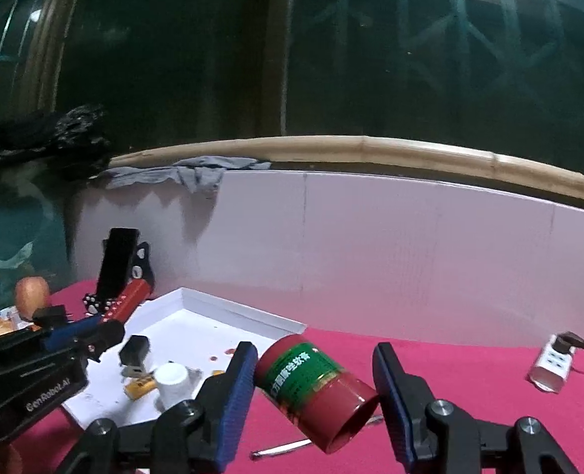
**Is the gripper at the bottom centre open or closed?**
Partly open, around a container

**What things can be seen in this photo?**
A red container with a green label, a white tray holding small items, a metal rod, a small bottle, a grey cloth and robot grippers are in view.

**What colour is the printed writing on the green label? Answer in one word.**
White

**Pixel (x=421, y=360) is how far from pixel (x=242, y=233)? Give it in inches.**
13.2 in

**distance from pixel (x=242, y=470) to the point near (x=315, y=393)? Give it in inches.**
8.4 in

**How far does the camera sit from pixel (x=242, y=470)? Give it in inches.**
8.5 in

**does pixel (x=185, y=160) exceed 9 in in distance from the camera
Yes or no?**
yes

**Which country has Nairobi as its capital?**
Kenya

